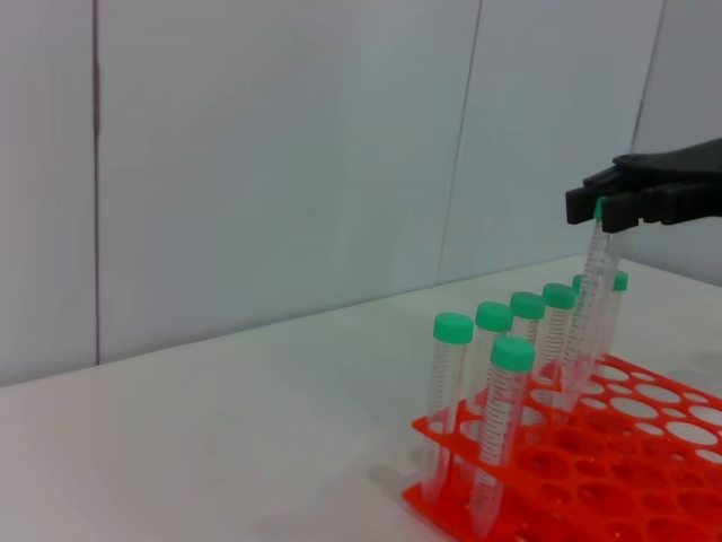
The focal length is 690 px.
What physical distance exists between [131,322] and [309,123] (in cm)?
22.0

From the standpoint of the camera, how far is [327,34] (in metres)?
0.567

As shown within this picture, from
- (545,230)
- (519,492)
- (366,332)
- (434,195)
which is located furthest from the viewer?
(545,230)

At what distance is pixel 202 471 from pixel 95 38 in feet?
0.936

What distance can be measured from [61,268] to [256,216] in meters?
0.162

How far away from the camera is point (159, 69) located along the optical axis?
0.487 meters

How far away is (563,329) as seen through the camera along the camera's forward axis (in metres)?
0.442

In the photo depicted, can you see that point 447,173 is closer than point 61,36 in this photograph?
No

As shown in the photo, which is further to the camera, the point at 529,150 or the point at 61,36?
the point at 529,150

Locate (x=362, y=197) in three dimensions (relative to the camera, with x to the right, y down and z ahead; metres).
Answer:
(0.009, -0.074, 0.659)

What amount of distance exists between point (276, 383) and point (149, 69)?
24.6 centimetres

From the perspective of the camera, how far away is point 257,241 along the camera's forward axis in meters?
0.595

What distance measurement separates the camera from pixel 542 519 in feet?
1.201

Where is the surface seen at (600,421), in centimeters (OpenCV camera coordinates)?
(15.1, 9.1, 42.4)

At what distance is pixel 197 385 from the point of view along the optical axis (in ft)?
1.681

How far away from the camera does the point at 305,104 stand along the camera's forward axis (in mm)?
576

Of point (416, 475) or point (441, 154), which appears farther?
point (441, 154)

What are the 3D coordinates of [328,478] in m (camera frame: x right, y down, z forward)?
(-0.015, 0.125, 0.422)

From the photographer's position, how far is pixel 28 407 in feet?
1.514

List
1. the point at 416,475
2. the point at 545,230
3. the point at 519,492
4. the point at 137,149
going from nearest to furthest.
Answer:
the point at 519,492 < the point at 416,475 < the point at 137,149 < the point at 545,230

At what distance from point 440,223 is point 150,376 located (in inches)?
14.33

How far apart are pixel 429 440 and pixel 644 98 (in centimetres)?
73.0

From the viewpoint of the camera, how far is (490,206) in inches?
31.39
